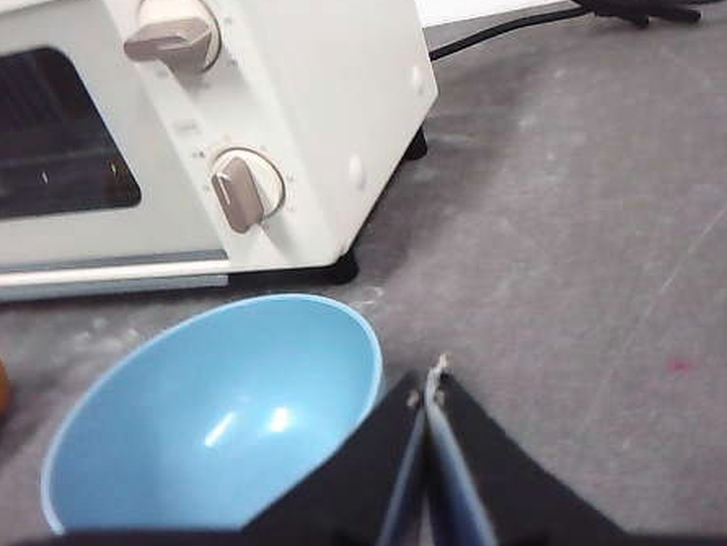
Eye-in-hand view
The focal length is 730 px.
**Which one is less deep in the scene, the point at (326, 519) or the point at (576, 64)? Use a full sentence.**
For the point at (326, 519) versus the point at (576, 64), closer to the camera is the point at (326, 519).

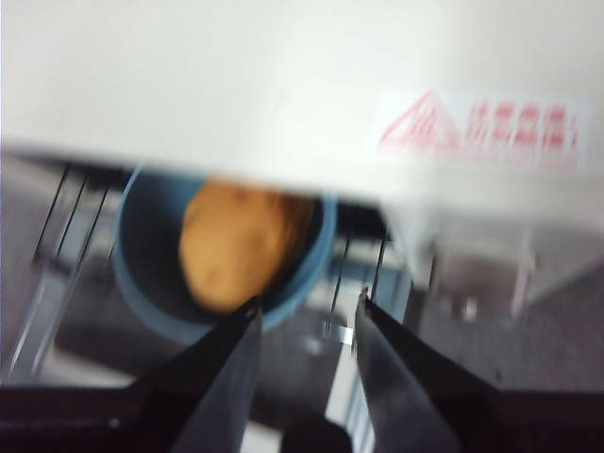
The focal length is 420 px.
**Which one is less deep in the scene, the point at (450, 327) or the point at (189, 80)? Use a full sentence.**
For the point at (450, 327) versus the point at (189, 80), closer to the camera is the point at (189, 80).

